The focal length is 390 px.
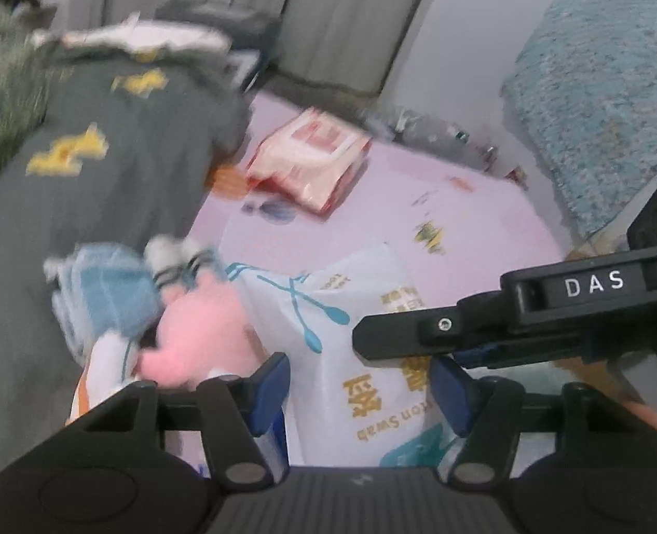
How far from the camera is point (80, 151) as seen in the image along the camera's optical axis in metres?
0.279

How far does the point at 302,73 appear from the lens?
2.156m

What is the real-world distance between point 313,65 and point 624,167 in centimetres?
177.5

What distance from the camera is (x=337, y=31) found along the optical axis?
1941 mm

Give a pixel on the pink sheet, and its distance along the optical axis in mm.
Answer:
(461, 211), 571 mm

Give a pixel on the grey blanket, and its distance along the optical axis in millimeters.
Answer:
(97, 165), 280 millimeters

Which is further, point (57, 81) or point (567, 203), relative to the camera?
point (567, 203)

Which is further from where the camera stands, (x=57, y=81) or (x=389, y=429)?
(x=57, y=81)

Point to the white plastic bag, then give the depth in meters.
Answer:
(323, 383), 0.142 meters

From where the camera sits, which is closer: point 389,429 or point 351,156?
point 389,429

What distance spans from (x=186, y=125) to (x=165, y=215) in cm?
12.8

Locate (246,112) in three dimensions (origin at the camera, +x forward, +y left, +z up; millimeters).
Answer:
(474, 111, 202)

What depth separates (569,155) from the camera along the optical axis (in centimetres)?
129.2

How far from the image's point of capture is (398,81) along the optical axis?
6.480ft

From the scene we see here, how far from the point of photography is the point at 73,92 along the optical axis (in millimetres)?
411

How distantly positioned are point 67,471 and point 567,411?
0.108 metres

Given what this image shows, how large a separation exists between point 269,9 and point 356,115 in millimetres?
866

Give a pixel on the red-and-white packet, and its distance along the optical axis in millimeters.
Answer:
[313, 159], 442 millimeters

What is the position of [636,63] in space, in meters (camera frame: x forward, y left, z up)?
(0.929, -1.112, 0.764)

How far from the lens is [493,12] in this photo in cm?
155.0

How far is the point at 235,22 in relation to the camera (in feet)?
4.605
